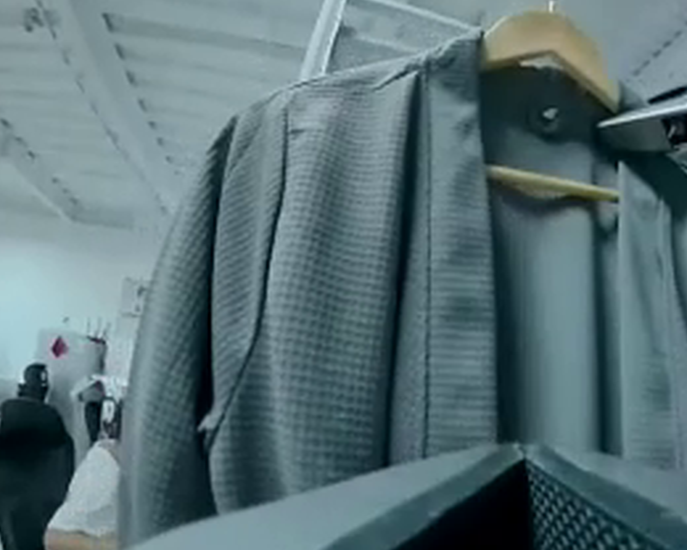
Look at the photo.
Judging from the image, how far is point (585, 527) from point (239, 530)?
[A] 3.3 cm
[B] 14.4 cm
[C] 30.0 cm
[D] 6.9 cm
D
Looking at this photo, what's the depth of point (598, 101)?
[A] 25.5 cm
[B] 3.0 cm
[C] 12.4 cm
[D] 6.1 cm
A
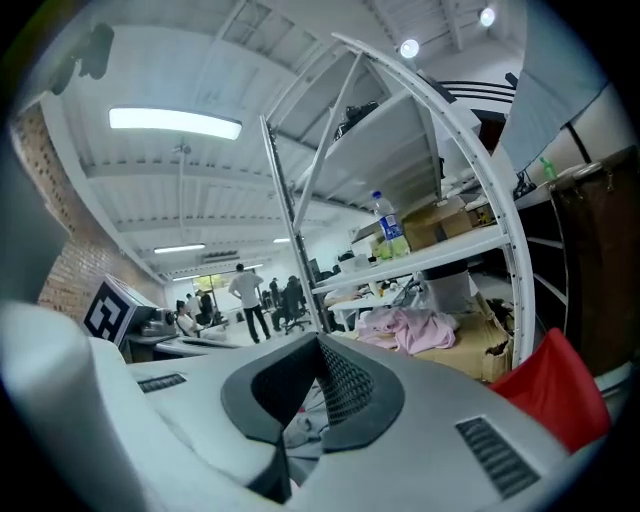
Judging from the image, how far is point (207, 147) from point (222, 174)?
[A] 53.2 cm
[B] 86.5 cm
A
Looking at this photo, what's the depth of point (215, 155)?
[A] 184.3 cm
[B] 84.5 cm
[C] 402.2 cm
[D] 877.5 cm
A
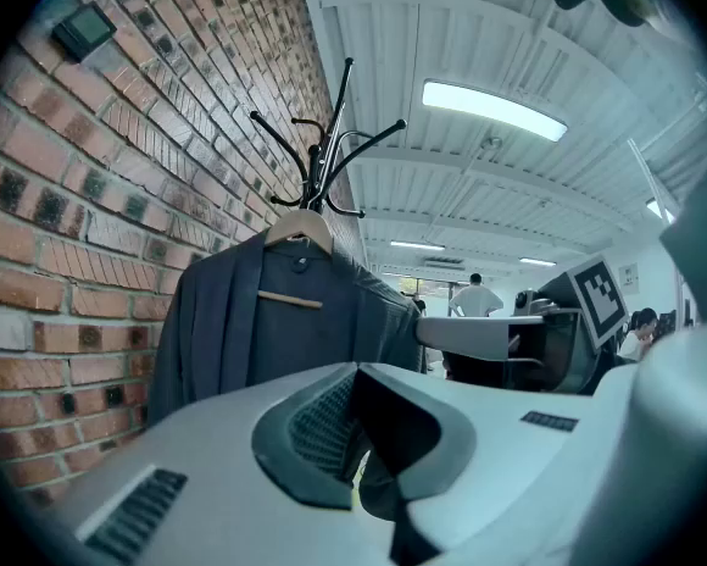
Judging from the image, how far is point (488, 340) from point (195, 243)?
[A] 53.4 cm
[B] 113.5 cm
A
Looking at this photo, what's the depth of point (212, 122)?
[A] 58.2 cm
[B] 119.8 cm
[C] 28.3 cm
C
